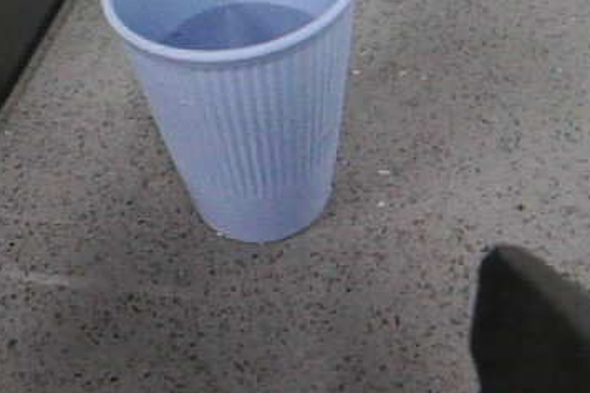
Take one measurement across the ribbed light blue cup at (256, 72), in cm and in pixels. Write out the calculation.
Physical size ≈ 7.1 cm
Edges: (130, 56), (343, 83)
Size in pixels = √((343 − 130)² + (83 − 56)²) = 215 px
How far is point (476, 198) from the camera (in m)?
0.315
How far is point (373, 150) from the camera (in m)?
0.339
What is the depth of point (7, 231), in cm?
33.2
